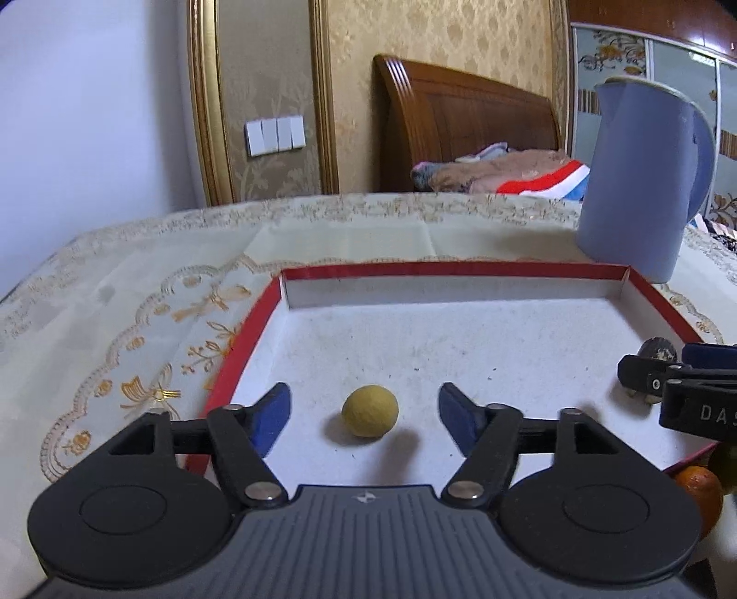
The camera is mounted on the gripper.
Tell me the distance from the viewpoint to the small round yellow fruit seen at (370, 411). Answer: 16.3 cm
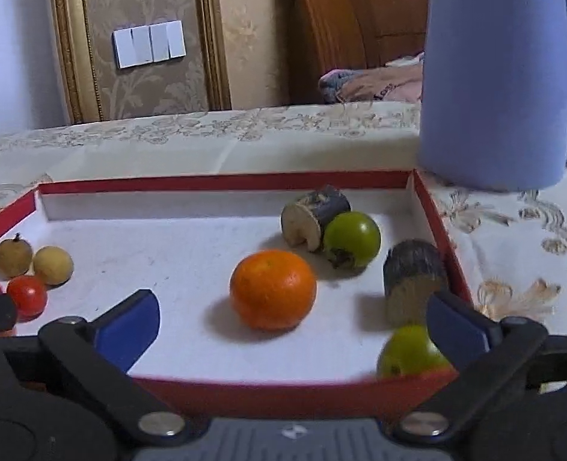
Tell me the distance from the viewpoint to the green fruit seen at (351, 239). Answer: 25.4 cm
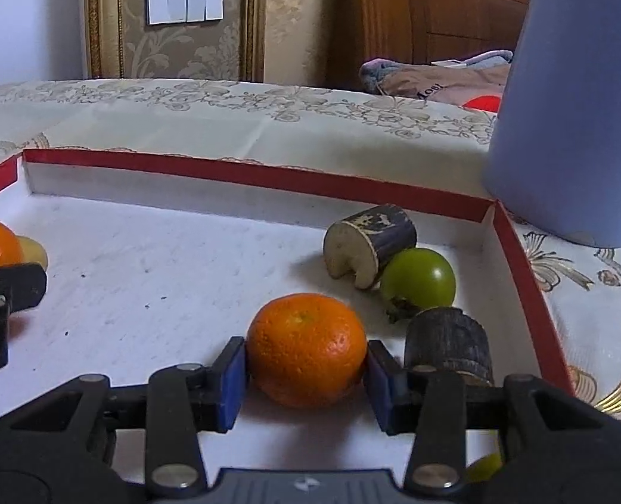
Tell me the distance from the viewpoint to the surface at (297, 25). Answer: 103.5 cm
